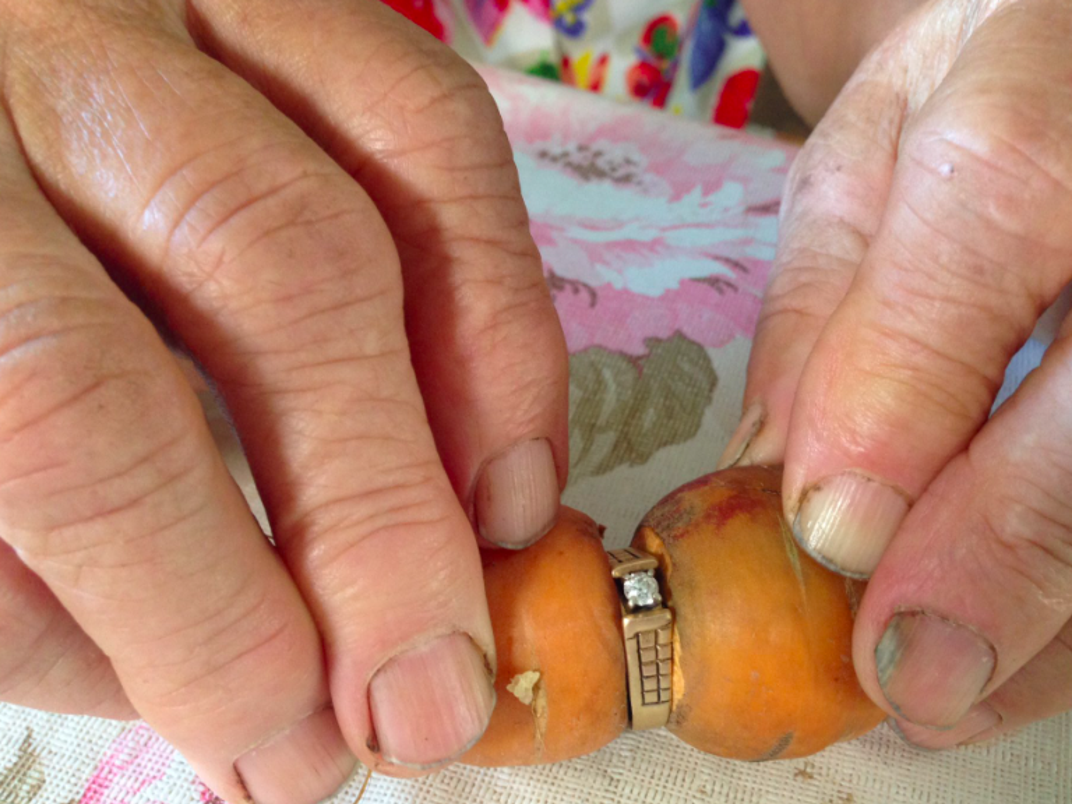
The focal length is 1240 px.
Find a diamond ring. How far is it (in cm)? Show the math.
Pixel: (644, 637)
Opposite edges: (633, 549), (655, 727)
Size in pixels = √((655 - 633)² + (727 - 549)²) = 179 px
True size ≈ 2.0 cm
Distance = focal length · true size / size in pixels = 1240 · 2.0 / 179 = 13.9 cm
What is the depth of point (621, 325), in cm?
19.4
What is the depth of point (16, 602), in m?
0.12
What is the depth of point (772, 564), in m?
0.14
